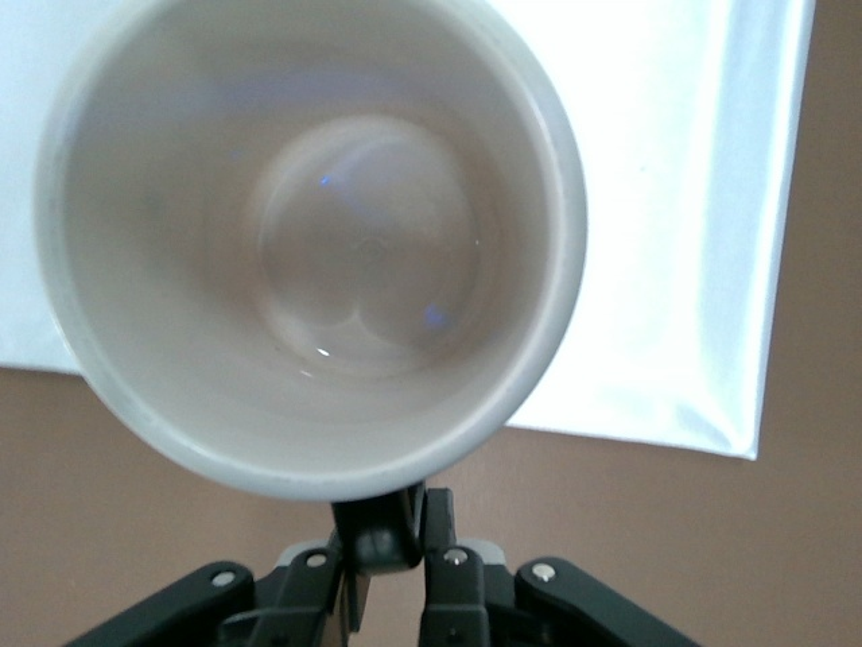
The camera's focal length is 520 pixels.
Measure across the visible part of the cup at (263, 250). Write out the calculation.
True size ~ 13.5 cm
Opposite edges: (39, 250), (583, 250)
Size in pixels = 583 - 39 = 544 px
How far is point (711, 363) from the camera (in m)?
0.284
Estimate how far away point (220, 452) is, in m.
0.099
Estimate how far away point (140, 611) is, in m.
0.099
